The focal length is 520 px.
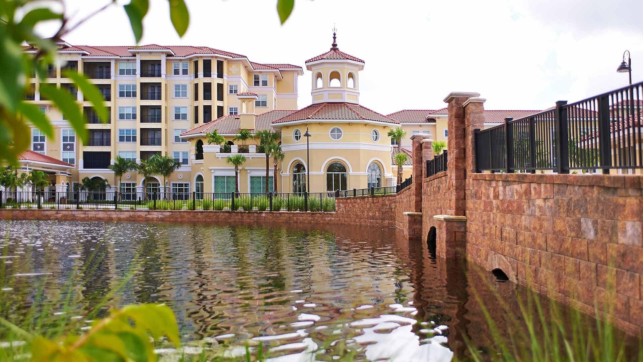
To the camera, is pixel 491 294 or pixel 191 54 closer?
pixel 491 294

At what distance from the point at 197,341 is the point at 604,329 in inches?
173

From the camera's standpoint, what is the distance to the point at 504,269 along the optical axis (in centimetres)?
966

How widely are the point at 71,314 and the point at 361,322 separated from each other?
4.00m

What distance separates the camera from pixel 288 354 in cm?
554

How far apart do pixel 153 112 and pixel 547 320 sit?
61085 millimetres

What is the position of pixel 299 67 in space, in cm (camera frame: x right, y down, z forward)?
(-302, -1532, 6994)

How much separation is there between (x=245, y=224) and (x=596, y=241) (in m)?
26.2

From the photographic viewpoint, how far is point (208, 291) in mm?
9070

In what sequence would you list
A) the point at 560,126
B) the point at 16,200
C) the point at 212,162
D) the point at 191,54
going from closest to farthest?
the point at 560,126
the point at 16,200
the point at 212,162
the point at 191,54

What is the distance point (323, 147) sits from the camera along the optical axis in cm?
4319

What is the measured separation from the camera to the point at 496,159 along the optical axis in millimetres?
10711

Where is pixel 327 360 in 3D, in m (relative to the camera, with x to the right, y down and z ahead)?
(0.06, 1.83, 5.25)

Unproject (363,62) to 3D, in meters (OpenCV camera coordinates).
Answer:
(3.76, -10.58, 46.12)

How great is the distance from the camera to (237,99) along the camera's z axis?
6000 cm

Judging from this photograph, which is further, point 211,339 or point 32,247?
point 32,247

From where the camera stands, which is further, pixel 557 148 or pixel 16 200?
pixel 16 200

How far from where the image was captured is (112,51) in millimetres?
64188

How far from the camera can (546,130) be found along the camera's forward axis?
8555mm

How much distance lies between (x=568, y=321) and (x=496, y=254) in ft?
11.8

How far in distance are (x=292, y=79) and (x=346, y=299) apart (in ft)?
209

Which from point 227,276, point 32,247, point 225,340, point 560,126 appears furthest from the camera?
point 32,247

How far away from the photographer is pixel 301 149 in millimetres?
43750
